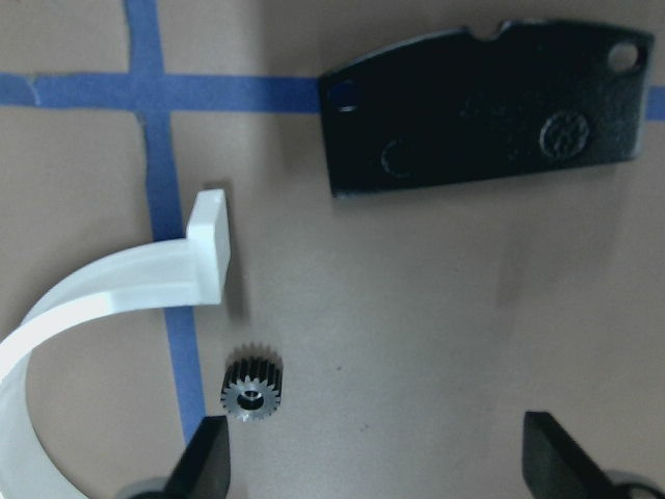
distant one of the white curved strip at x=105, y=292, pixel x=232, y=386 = pixel x=232, y=386
